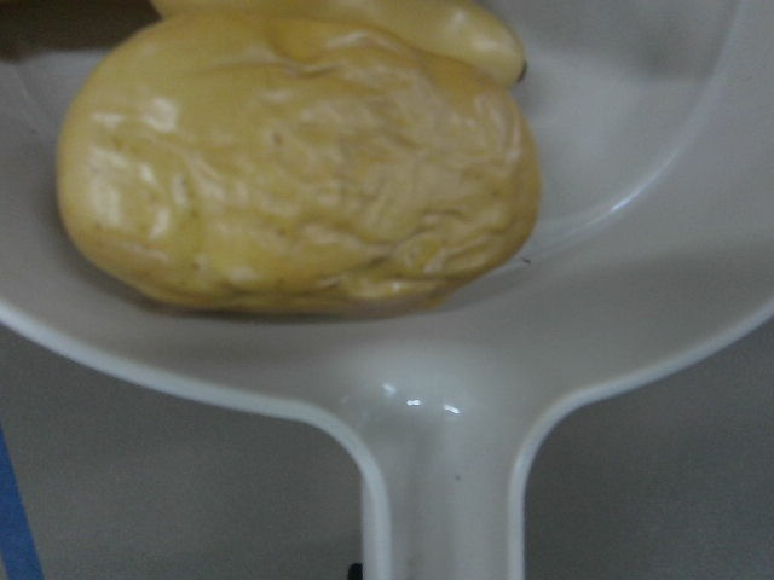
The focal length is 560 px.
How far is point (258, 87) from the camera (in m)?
0.102
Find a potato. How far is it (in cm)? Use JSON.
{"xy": [304, 181], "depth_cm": 9.9}
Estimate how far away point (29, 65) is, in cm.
13.7
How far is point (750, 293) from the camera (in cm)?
11.8
